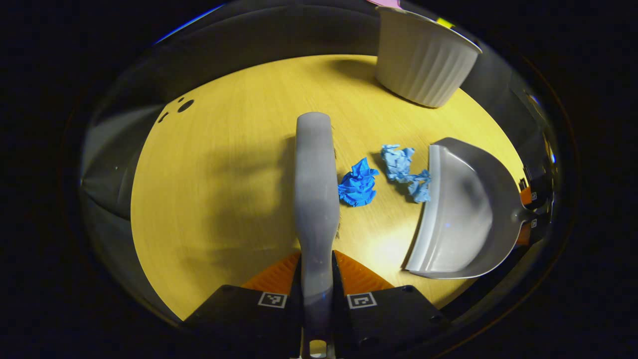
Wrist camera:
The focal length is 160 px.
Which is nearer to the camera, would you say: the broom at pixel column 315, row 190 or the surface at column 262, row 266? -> broom at pixel column 315, row 190
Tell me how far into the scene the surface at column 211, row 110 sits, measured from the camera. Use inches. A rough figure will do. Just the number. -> 9
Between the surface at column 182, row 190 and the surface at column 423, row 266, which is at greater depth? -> surface at column 182, row 190
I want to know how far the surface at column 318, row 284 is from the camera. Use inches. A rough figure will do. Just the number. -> 3
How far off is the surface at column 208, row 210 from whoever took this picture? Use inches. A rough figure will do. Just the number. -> 7
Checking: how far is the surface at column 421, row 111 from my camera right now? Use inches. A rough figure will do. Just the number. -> 9
